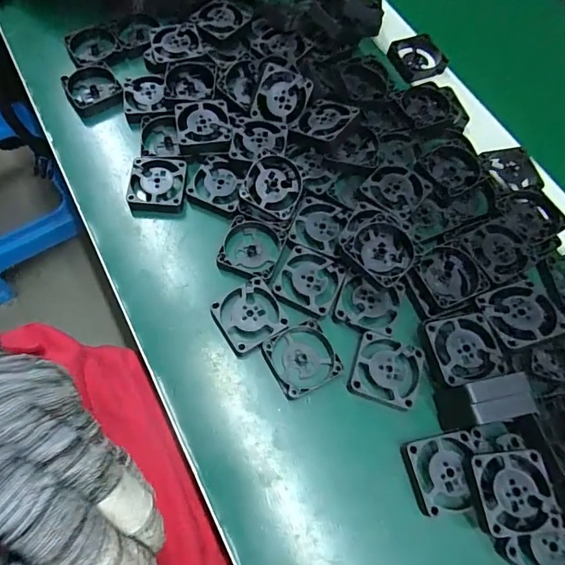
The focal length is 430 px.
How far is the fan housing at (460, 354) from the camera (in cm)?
26.7
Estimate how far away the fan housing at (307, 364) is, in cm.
27.4
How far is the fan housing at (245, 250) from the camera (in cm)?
30.3
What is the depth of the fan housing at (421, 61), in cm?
38.4
